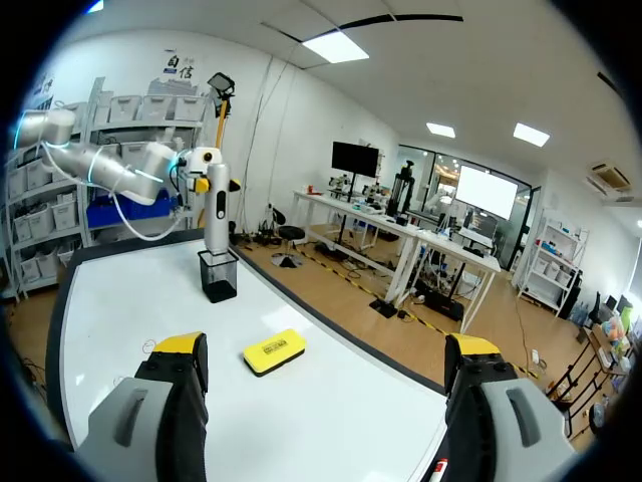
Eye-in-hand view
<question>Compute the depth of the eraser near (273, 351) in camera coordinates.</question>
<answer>30.8 centimeters</answer>
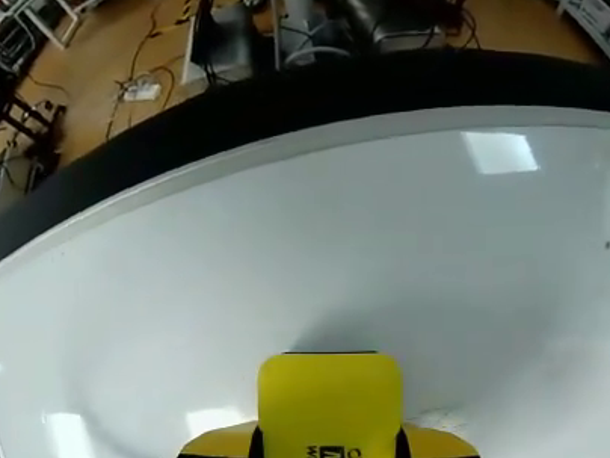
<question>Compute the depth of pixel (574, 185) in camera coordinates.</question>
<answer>13.9 centimeters</answer>
